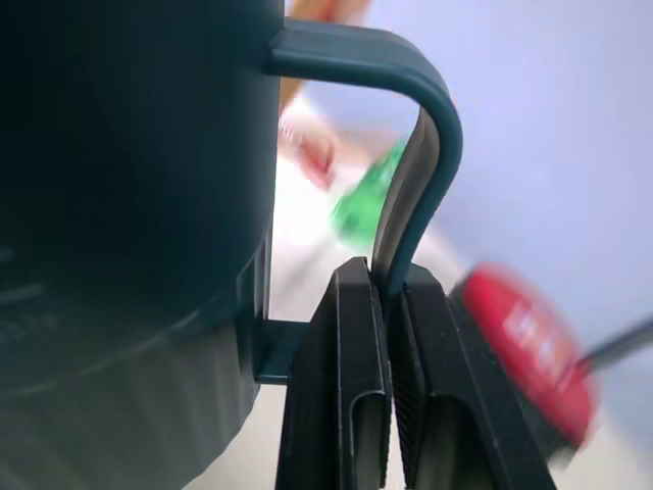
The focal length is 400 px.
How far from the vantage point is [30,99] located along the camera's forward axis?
0.162 ft

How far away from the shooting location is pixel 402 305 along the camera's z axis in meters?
0.07

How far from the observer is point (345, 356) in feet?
0.20

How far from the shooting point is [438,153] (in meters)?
0.06

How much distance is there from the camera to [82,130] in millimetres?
54

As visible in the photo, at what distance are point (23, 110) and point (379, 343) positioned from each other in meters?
0.06

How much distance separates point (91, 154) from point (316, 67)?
34 mm

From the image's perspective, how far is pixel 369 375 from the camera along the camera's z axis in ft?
0.20

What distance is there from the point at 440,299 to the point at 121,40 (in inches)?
2.48

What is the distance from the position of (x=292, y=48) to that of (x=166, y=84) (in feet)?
0.06

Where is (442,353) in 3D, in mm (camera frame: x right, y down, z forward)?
(19, 17, 63)

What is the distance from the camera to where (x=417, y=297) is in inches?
2.87

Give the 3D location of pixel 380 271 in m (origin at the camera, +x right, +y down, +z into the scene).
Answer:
(0.012, 0.005, 0.080)

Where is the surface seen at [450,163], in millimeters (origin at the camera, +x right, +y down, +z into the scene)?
(20, -13, 64)

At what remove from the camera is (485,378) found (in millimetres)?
61

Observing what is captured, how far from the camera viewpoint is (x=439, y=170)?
0.212 ft

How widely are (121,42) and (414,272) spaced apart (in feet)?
0.20
